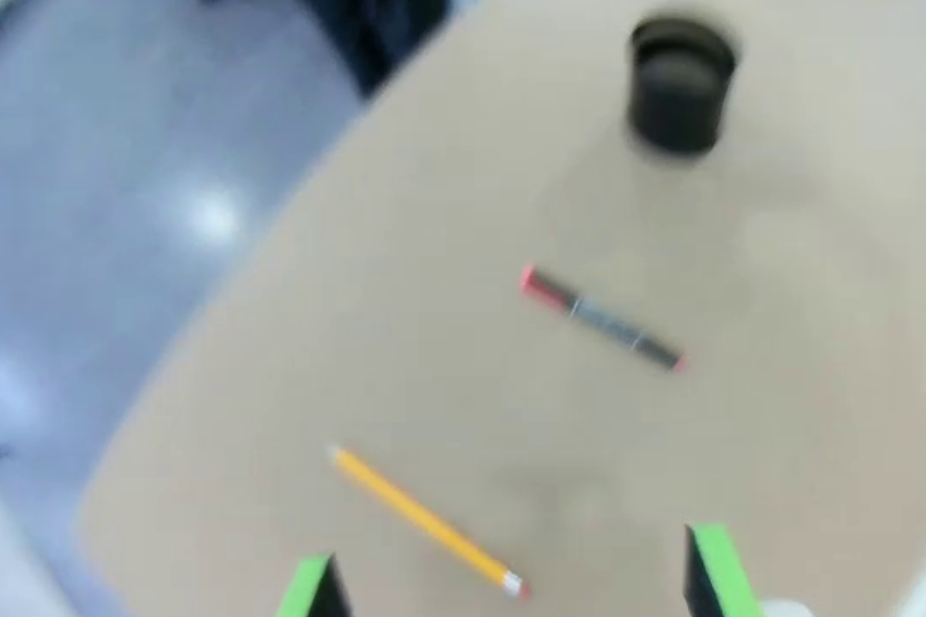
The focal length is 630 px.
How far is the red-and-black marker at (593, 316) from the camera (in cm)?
47.1
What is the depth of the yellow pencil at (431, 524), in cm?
47.3
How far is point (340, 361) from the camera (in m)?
0.483
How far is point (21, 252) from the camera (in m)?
1.808
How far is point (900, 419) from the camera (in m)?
0.410
